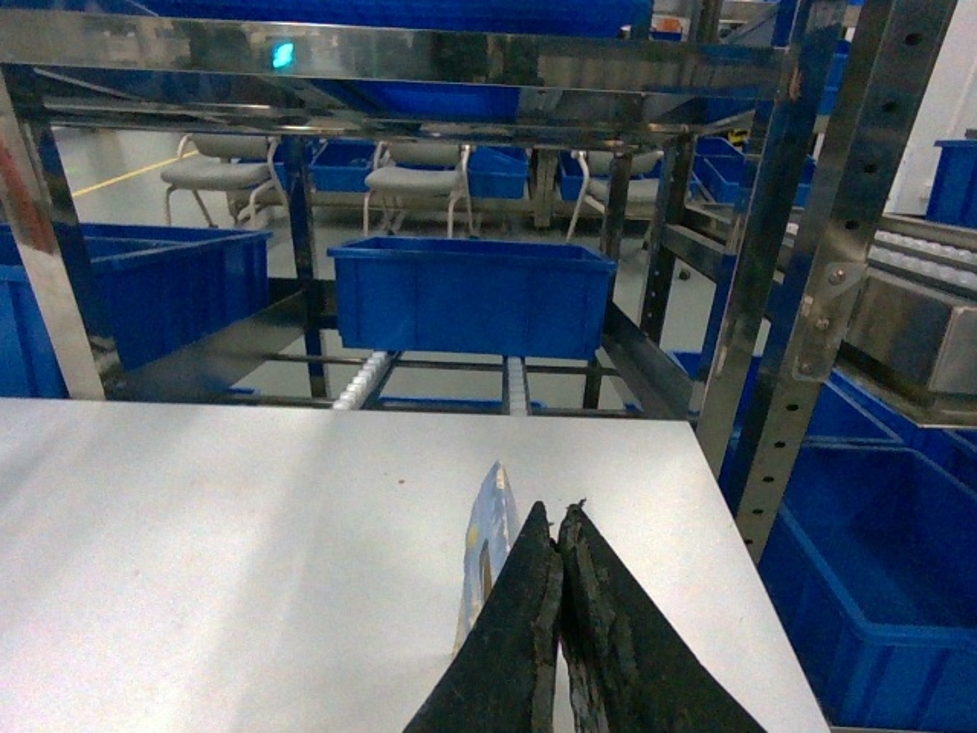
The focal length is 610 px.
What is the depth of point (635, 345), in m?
1.036
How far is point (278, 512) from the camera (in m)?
0.490
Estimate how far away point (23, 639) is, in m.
0.383
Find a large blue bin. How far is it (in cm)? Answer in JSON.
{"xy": [538, 278], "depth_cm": 100.4}
